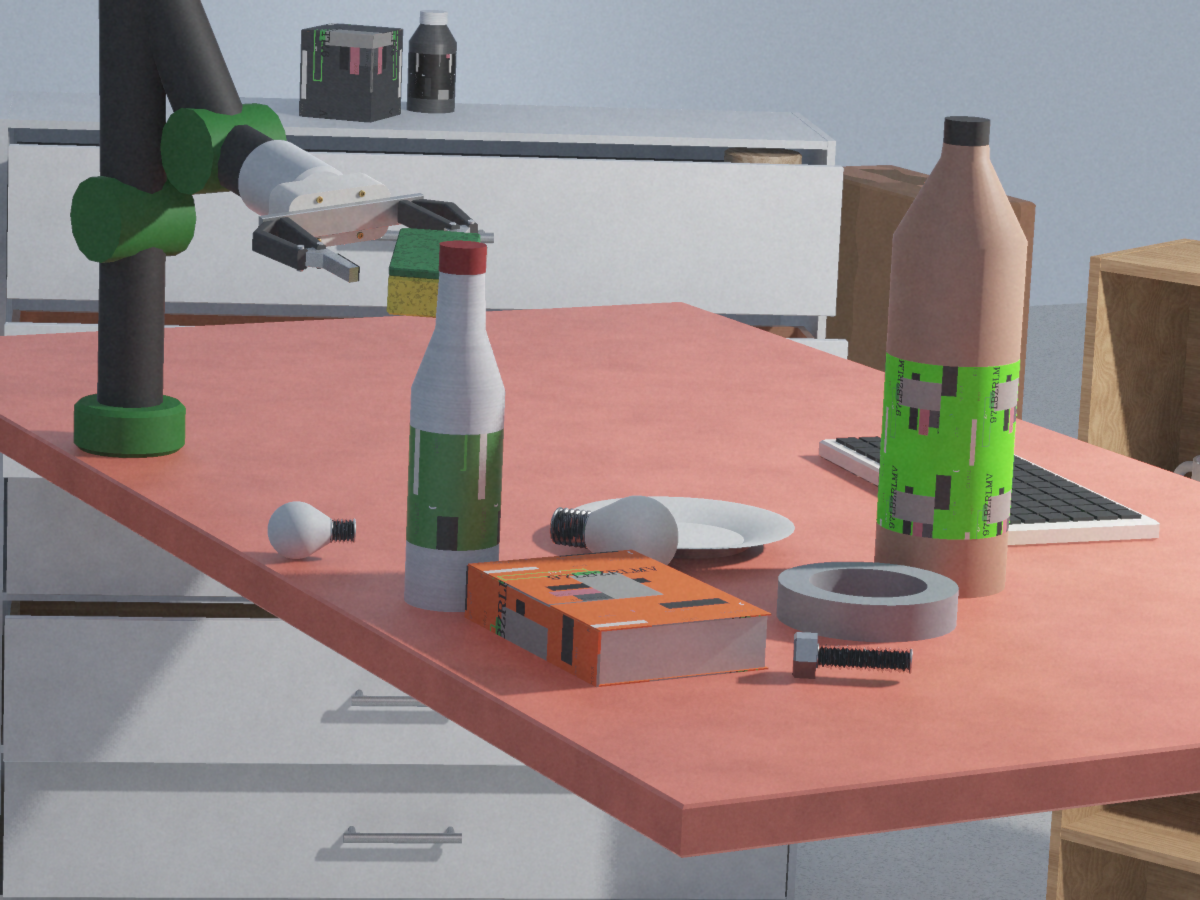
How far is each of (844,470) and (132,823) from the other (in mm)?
1456

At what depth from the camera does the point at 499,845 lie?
13.937 feet

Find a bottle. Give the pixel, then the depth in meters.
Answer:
[952, 371], 2.556 meters

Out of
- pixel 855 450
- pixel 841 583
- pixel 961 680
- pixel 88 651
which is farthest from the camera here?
pixel 88 651

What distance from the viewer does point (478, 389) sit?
8.115ft

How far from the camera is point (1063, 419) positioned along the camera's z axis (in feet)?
23.105

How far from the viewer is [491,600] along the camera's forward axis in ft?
8.043

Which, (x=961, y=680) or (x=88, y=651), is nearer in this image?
(x=961, y=680)

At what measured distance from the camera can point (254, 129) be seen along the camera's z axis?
9.363 ft

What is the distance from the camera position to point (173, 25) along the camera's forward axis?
2.849 m

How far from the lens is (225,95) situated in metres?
2.862

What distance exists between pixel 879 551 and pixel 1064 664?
0.215 meters

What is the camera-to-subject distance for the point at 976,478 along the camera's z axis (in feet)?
8.446

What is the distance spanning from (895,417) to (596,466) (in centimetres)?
41.1

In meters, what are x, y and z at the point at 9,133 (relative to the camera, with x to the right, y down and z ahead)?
(-0.614, -0.329, 4.100)

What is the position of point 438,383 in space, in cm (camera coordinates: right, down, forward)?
(-10.1, -4.2, 247.3)

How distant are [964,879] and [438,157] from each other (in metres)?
1.066

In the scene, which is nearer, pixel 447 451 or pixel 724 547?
pixel 447 451
